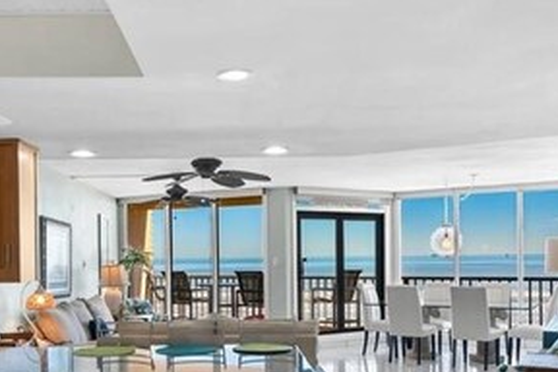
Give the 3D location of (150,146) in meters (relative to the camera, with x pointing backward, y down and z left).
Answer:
(-3.84, -0.23, 0.78)

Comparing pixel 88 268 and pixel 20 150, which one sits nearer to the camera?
pixel 20 150

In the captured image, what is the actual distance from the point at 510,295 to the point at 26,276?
673 cm

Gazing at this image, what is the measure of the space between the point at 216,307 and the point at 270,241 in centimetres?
144

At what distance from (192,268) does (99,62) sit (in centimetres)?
759

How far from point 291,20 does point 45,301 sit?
2.34 m

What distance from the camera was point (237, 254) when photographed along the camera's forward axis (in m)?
9.62

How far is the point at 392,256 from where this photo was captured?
32.5 ft

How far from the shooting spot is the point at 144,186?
8.65 metres

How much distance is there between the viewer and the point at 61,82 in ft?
7.97

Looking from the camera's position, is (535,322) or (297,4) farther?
(535,322)

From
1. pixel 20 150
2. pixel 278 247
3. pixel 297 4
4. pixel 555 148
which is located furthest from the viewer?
pixel 278 247

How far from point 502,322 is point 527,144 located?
3023 millimetres

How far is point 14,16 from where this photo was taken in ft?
7.68

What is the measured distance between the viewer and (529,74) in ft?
8.19

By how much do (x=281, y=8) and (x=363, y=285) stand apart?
7.71 m

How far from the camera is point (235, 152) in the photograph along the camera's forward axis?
422 cm

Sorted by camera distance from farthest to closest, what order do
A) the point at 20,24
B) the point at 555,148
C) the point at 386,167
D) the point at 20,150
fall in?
the point at 386,167 → the point at 555,148 → the point at 20,150 → the point at 20,24

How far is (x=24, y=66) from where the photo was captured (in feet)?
7.69

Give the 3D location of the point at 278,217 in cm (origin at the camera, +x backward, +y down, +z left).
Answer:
(-919, 48, 3)

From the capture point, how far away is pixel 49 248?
21.4ft

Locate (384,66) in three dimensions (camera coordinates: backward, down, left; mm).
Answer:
(-2383, -419, -375)

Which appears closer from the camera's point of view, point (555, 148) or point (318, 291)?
point (555, 148)
